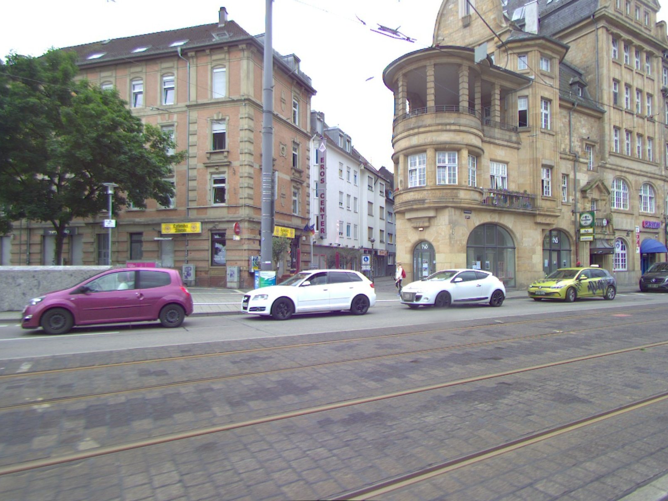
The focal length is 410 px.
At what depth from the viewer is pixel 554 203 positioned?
2575 cm

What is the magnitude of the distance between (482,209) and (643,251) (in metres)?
20.2

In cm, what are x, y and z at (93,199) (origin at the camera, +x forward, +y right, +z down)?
(2194, -1282, -260)

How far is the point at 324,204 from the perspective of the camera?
36.9 metres

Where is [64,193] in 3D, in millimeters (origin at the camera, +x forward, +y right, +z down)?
(20630, -13469, -2710)

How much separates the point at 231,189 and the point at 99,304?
1866 centimetres

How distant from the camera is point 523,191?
2407cm

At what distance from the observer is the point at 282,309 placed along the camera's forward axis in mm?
11566

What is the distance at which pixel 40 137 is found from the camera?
21491 millimetres

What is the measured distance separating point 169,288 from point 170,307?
45cm

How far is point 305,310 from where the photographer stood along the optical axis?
43.0 ft

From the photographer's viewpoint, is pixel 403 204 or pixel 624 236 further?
pixel 624 236

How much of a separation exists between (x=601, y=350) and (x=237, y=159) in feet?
80.1

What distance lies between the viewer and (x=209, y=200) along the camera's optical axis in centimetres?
2778

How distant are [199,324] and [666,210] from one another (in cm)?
4162

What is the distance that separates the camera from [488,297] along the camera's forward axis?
49.9ft

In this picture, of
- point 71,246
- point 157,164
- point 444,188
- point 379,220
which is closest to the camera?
point 157,164

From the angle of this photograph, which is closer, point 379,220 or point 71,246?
point 71,246

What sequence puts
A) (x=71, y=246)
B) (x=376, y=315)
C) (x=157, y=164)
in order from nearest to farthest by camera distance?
1. (x=376, y=315)
2. (x=157, y=164)
3. (x=71, y=246)

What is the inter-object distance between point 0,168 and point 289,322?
22.1 metres

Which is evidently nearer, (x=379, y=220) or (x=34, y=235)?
(x=34, y=235)

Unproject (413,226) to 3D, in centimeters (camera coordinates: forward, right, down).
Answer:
(2295, 442, -129)

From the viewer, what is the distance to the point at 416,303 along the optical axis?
15.4m
